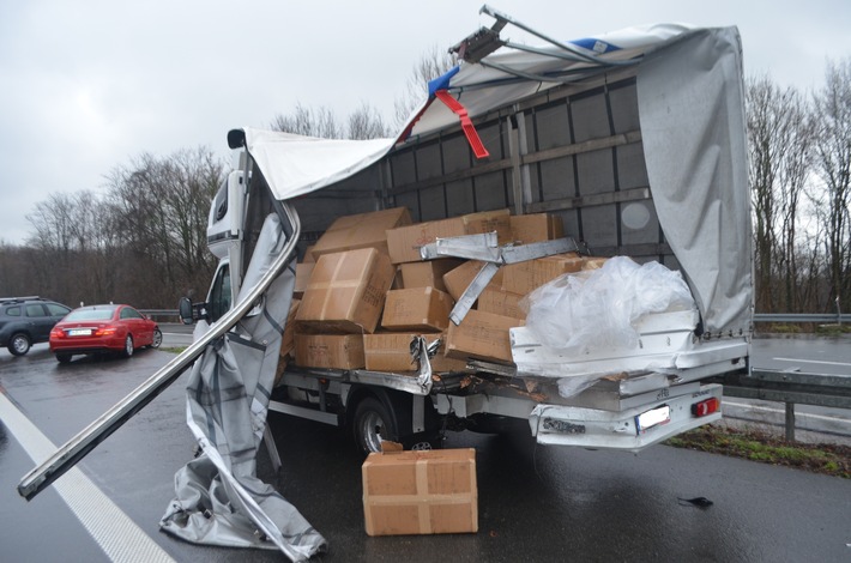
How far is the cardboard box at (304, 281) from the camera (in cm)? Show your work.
Endpoints: (307, 262), (295, 298)
True size ~ 39.6 cm
Size in pixels = sqrt((307 - 295)**2 + (298 - 262)**2) = 38 px
Focal length ~ 600 px
Distance from the camera = focal length * true size / size in pixels = 600 * 39.6 / 38 = 625.3 cm
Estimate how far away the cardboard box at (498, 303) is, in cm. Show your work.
Endpoints: (476, 302), (525, 313)
True size ~ 36.2 cm
Size in pixels = sqrt((525 - 476)**2 + (313 - 302)**2) = 50 px
Distance from the camera = focal length * true size / size in pixels = 600 * 36.2 / 50 = 434.4 cm
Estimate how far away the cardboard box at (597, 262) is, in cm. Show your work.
Endpoints: (585, 258), (608, 258)
True size ~ 17.2 cm
Size in pixels = 608 - 585 = 23 px
Distance from the camera = focal length * true size / size in pixels = 600 * 17.2 / 23 = 448.7 cm
